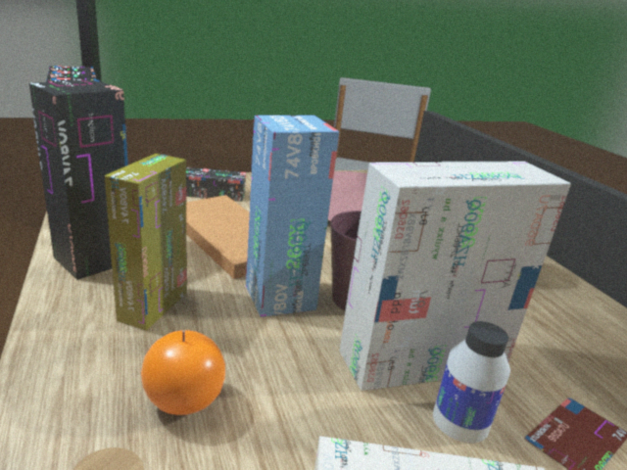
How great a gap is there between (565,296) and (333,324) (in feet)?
1.068

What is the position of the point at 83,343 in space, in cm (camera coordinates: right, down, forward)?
(-22.8, 10.8, 48.4)

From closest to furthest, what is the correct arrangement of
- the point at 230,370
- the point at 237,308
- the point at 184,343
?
the point at 184,343 < the point at 230,370 < the point at 237,308

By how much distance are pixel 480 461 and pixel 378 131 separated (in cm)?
220.0

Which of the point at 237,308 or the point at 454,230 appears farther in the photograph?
the point at 237,308

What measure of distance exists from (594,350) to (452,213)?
0.293 meters

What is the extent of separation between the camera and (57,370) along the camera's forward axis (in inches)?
17.57

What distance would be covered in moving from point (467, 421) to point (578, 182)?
45.0 cm

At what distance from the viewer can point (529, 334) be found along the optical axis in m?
0.587

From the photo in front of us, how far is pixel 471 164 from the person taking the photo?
1.491 ft

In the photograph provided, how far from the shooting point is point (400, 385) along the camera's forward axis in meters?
0.483

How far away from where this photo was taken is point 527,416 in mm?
468

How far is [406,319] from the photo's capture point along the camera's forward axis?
0.447m

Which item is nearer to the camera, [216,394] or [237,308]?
[216,394]

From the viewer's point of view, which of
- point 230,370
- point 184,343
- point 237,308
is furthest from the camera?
point 237,308

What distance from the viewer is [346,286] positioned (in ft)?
1.867

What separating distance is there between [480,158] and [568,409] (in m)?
0.529

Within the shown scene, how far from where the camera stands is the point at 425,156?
107.5 cm

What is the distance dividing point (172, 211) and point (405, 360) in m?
0.272

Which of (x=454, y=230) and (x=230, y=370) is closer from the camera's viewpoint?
(x=454, y=230)

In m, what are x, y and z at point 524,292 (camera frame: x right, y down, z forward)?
(0.193, 0.053, 0.476)

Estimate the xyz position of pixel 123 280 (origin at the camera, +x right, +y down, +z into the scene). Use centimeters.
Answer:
(-19.1, 4.6, 49.3)

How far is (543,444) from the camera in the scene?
439mm
